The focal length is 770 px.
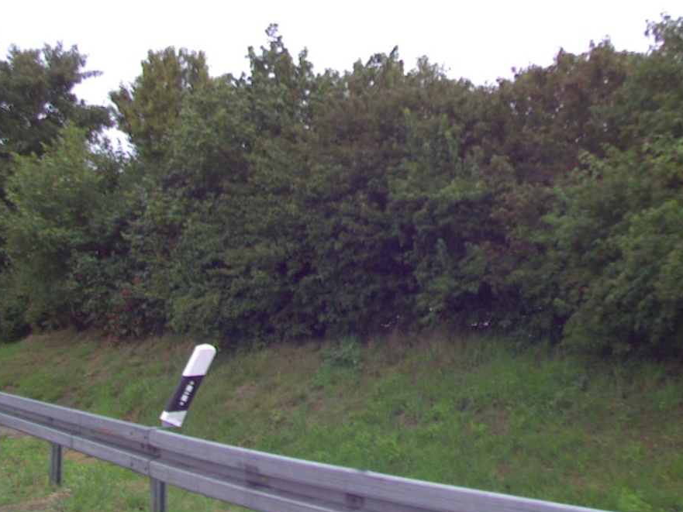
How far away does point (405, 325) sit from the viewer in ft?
32.6

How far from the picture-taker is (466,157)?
9.77 metres

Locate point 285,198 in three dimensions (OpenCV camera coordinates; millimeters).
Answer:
(-767, -766, 10763)

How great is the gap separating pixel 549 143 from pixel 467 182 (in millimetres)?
1467

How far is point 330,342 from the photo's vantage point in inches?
417

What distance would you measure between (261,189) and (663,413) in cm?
740

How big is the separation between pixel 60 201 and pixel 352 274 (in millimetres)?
9564

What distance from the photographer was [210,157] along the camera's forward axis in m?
12.7

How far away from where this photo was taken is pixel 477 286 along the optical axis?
27.4 feet

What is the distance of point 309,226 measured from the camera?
10436 millimetres

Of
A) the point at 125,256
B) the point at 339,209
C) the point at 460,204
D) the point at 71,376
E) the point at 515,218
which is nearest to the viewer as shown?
the point at 515,218

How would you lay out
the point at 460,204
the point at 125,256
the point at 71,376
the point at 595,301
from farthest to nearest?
1. the point at 125,256
2. the point at 71,376
3. the point at 460,204
4. the point at 595,301

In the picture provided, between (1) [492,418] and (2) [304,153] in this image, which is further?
(2) [304,153]

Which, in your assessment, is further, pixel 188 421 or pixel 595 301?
pixel 188 421

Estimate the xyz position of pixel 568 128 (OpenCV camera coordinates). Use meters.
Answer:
(2.42, -1.32, 8.27)

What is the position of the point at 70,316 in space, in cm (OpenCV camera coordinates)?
(-538, 119, 1547)

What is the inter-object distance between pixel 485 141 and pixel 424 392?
296 cm

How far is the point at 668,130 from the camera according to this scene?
6.92 meters

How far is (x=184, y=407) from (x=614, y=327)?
5832 millimetres

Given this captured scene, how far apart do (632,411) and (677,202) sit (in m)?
1.76

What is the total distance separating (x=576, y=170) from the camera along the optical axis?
7994mm

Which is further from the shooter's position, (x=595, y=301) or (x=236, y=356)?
(x=236, y=356)

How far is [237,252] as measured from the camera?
1126 cm
